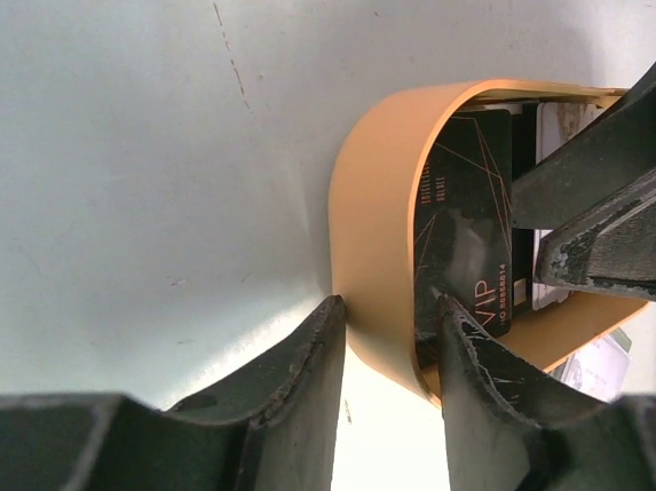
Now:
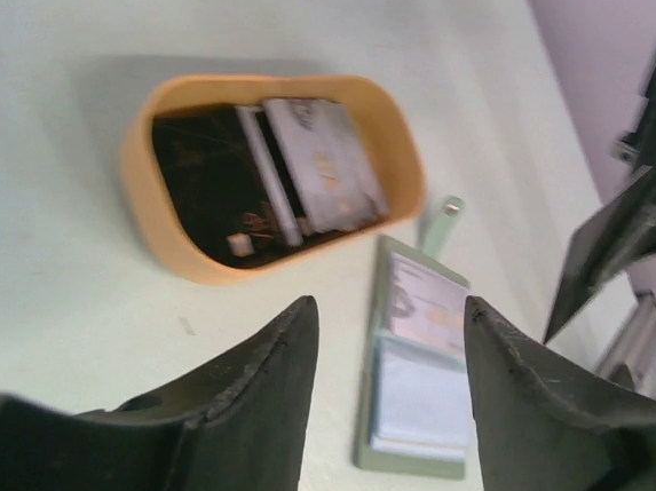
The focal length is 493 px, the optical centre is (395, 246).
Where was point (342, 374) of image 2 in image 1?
hidden
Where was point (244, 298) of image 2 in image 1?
hidden
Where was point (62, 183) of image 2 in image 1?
[250, 205]
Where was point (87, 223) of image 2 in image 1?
[269, 271]
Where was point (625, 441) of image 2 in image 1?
on the gripper
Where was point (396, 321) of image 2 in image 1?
hidden
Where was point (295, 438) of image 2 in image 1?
on the gripper
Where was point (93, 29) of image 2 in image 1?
out of view
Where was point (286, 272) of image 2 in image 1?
hidden
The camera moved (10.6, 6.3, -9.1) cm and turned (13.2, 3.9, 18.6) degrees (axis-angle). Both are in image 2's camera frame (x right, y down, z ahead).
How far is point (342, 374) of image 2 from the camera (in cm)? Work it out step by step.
Same point in image 1: hidden, so can't triangulate
Estimated depth ≈ 31.1 cm
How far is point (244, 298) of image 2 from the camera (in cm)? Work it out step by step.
Same point in image 1: hidden, so can't triangulate
Estimated depth ≈ 27.4 cm
